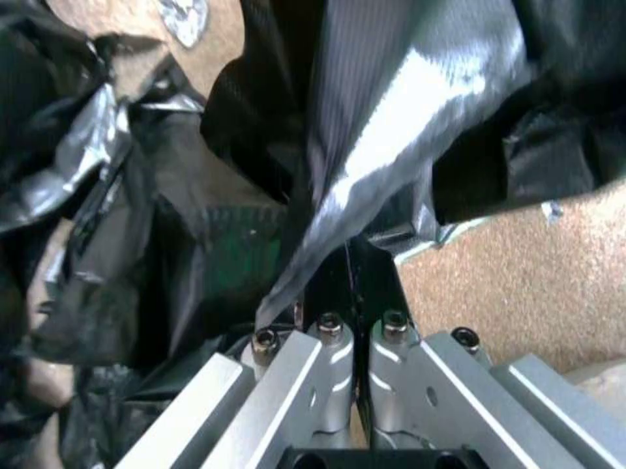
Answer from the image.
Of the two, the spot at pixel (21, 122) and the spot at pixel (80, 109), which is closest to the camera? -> spot at pixel (21, 122)
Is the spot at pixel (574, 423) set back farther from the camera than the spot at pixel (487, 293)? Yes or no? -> No
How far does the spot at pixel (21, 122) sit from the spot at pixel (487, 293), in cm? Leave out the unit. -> 43.2
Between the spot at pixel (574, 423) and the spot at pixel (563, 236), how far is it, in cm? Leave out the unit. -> 34.5
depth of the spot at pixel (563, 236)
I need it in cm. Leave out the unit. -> 34.2
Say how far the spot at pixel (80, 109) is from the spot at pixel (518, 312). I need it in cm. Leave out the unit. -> 45.4
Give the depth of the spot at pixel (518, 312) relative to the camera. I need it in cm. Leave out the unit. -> 33.4
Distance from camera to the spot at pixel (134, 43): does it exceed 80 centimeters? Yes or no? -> No
